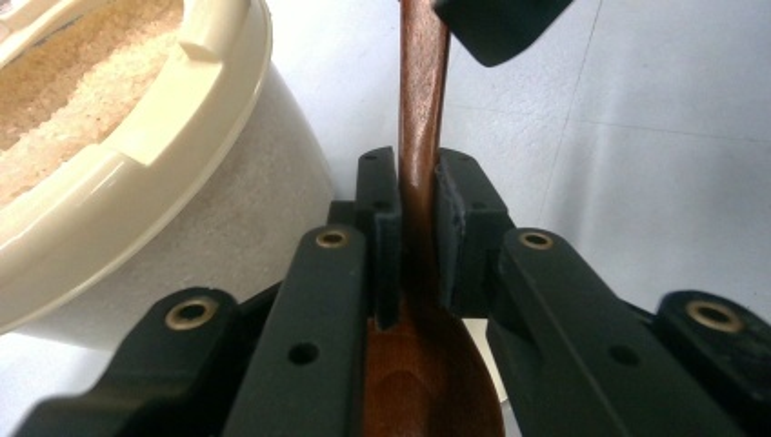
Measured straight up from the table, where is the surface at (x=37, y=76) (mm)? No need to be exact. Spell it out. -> One hundred twenty-nine millimetres
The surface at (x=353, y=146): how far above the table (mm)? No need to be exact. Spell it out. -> Zero millimetres
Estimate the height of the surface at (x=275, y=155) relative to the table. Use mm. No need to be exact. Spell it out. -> Ninety-four millimetres
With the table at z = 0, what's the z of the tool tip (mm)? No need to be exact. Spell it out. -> One hundred twenty-five millimetres
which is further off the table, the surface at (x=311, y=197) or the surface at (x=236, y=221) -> The surface at (x=236, y=221)
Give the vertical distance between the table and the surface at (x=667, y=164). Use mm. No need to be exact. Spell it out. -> Zero millimetres
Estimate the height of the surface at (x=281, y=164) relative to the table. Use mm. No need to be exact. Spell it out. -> Eighty-eight millimetres
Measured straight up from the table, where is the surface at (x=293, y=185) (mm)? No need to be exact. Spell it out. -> Seventy-four millimetres
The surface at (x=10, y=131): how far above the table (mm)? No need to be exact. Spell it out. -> One hundred twenty-three millimetres
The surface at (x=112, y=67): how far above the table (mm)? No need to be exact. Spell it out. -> One hundred twenty-two millimetres
